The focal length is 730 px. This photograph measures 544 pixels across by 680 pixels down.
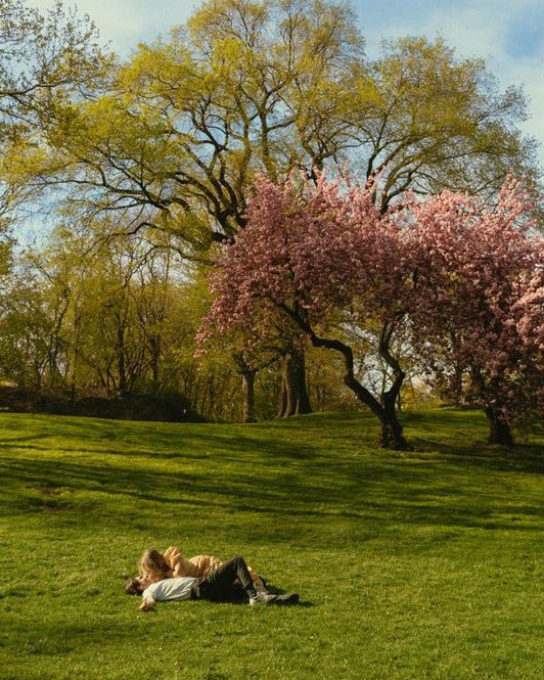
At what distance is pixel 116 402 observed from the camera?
1571 inches

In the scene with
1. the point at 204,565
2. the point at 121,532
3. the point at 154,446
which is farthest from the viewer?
the point at 154,446

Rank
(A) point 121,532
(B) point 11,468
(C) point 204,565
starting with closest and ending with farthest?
(C) point 204,565 → (A) point 121,532 → (B) point 11,468

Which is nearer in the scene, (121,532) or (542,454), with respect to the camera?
(121,532)

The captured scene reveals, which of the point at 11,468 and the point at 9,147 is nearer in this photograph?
the point at 11,468

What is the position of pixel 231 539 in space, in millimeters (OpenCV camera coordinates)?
(-859, 4261, 16098)

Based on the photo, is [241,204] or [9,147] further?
[241,204]

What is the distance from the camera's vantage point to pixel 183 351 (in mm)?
35950

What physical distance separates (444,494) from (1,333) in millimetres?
43010

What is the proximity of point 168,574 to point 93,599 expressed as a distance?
4.28 ft

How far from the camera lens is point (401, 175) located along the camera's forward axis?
123ft

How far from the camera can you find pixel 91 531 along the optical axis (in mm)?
16802

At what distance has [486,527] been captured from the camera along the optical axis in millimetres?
17743

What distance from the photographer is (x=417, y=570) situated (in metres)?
14.1

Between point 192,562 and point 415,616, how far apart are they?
3.87 metres

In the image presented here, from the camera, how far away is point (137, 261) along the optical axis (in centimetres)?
3534

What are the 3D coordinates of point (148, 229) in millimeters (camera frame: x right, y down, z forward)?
(-6283, -5652, 37406)

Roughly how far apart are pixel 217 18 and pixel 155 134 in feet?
34.0

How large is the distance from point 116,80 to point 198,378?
41685 millimetres

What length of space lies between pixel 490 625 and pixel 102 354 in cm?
5380

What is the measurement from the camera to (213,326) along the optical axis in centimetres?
3128

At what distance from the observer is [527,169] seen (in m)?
37.8

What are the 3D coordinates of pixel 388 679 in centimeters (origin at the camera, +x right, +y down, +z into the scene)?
(138, 402, 895)
